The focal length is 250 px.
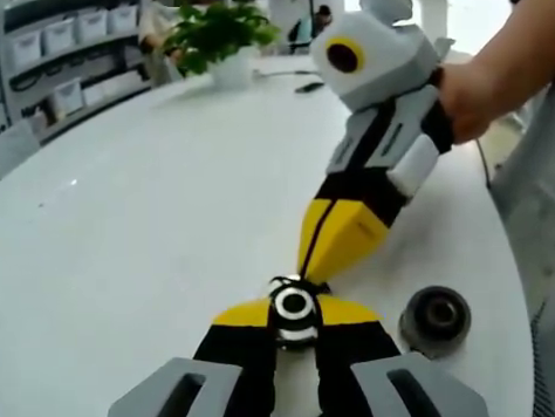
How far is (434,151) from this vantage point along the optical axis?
0.111 m

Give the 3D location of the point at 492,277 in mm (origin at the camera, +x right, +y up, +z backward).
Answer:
(158, -56, -130)

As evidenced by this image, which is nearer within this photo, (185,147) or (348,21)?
(348,21)

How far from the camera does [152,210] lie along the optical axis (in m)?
0.236

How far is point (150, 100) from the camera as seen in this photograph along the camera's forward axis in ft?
2.589

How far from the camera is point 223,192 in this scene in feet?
0.821

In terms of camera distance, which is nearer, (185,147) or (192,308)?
(192,308)

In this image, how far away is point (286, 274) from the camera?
0.541 ft

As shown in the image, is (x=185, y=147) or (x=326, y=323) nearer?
(x=326, y=323)

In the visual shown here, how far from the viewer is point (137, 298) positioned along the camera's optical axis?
154mm

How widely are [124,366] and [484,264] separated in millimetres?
260

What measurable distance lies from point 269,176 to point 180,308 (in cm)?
16.5

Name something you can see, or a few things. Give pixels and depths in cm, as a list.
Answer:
- small wheel [294,306]: 12.7 cm

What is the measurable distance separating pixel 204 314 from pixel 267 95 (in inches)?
21.81

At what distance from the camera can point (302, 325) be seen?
118 mm

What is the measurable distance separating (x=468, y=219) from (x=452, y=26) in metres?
4.727

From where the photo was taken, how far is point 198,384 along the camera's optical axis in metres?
0.057

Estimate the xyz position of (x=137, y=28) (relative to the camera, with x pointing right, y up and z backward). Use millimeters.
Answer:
(-1257, 1516, -1494)
